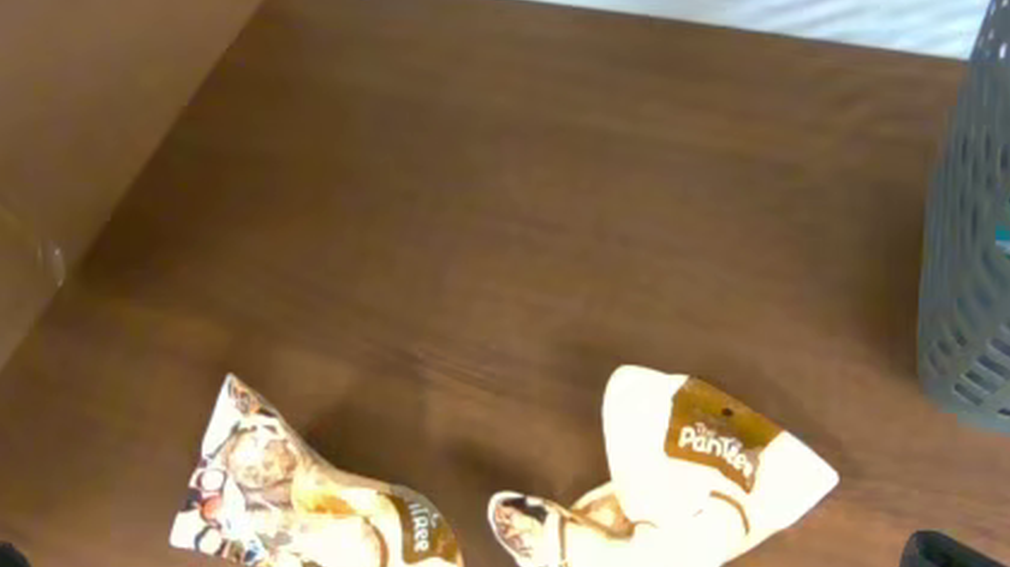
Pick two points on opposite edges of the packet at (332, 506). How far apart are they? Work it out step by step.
Actual size ≈ 17.9 cm
Opposite edges: (200, 460), (459, 551)
Apparent size = √((459 - 200)² + (551 - 460)²) = 275 px
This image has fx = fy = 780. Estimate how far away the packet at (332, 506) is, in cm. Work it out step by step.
Depth = focal length · actual size / apparent size = 780 · 17.9 / 275 = 50.8 cm
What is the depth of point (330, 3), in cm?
81.6
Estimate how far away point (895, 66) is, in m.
0.676
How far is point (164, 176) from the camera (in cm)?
71.8
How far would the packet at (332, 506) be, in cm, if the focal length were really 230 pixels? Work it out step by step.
Depth = focal length · actual size / apparent size = 230 · 17.9 / 275 = 15.0 cm
